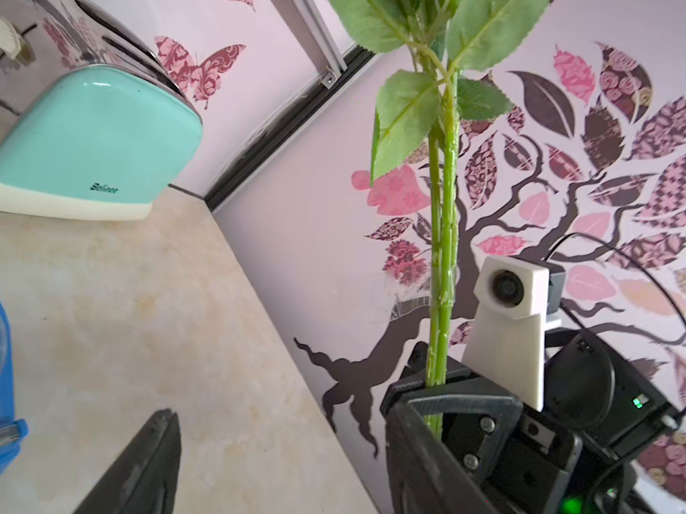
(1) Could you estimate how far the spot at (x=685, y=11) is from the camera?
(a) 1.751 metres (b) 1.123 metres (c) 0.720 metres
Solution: c
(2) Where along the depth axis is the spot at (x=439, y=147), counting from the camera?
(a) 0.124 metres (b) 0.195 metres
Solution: b
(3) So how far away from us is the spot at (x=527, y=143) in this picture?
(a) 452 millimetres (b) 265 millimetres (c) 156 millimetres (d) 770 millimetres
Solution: d
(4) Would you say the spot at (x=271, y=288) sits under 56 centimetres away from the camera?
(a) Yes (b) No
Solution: b
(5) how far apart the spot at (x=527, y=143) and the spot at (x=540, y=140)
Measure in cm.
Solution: 2.0 centimetres
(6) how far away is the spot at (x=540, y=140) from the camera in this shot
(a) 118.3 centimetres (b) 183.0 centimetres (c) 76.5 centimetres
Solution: c
